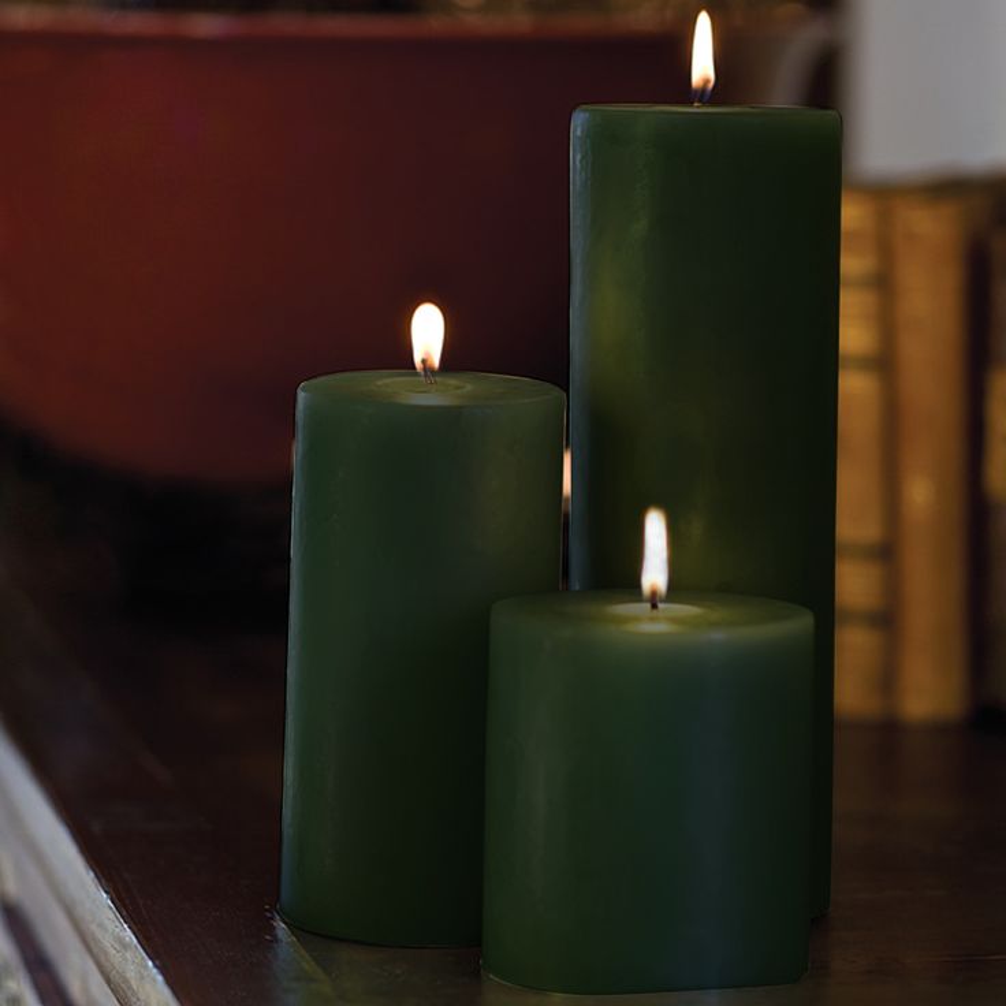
If I'm looking through this camera, how far away is the candle top rim at <671, 608>? Use a full sentence.

The distance between the camera and the candle top rim at <671, 608> comes out to 844 mm.

width of the candle flame at <655, 555>? Use a full sentence.

To fit around the candle flame at <655, 555>, the fingers should spread 6 mm.

i need the depth for the gold book spine at <864, 468>
Use a full sentence.

Seen from the camera, the gold book spine at <864, 468> lies at a depth of 1201 mm.

how big is the candle flame at <655, 555> lengthwise
Use a full sentence.

The estimate for the length of the candle flame at <655, 555> is 24 mm.

How long is the candle top rim at <671, 608> at its longest point? Use a full sentence.

Along its longest axis, the candle top rim at <671, 608> measures 75 mm.

How far off is the candle top rim at <671, 608> from the candle flame at <655, 555>? Use a full sentence.

The distance of the candle flame at <655, 555> from the candle top rim at <671, 608> is about 15 mm.

What's the biggest dimension of the gold book spine at <864, 468>? Use a full sentence.

At its longest, the gold book spine at <864, 468> measures roughly 177 mm.

